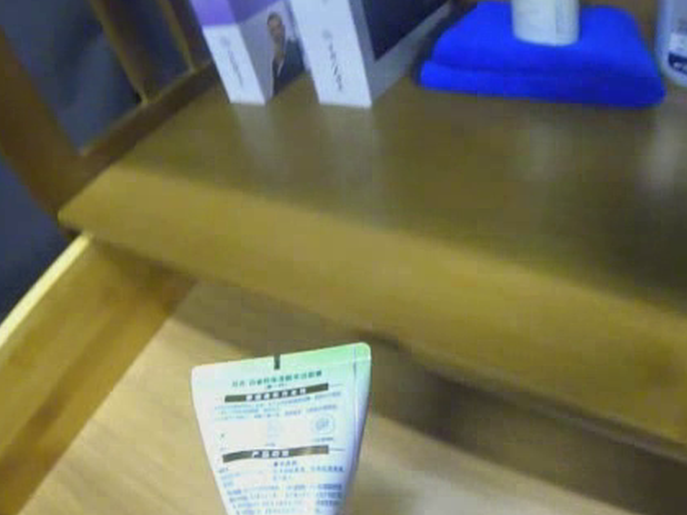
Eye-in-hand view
point (63, 68) z-depth: 68 cm
distance point (117, 92) to the wooden countertop at (556, 202): 73 cm
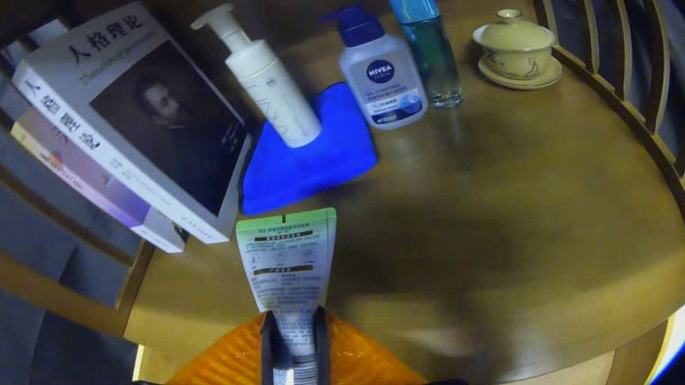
the lotion bottle at (381, 76) z-depth: 24 cm
distance the lotion bottle at (381, 76) to point (68, 249): 86 cm
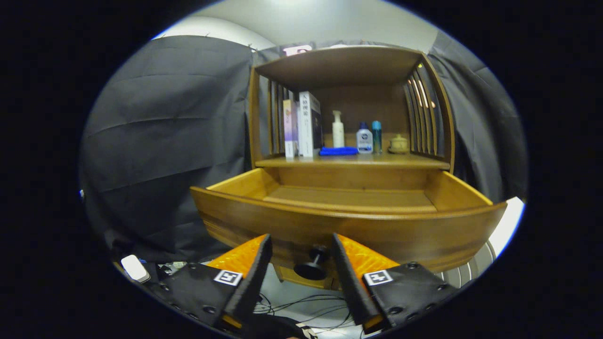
the wooden shelf roof at (339, 63) z-depth: 39 cm
distance the wooden shelf roof at (339, 63) to the white pump bottle at (338, 130): 31 cm
